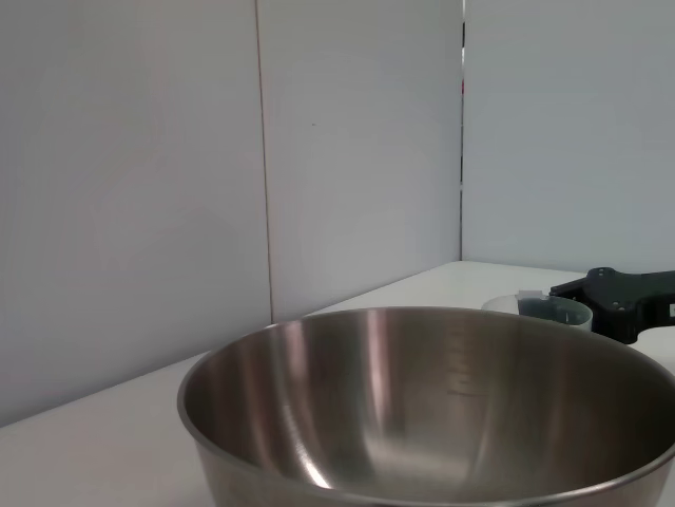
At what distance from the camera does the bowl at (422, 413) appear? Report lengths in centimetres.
39.0
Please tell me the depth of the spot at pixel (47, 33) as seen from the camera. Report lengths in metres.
0.458
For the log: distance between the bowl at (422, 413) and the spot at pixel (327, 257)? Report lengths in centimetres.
35.8
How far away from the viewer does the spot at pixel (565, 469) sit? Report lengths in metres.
0.336
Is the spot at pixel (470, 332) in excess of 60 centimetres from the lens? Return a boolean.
False
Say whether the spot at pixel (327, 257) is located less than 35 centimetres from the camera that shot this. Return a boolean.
False
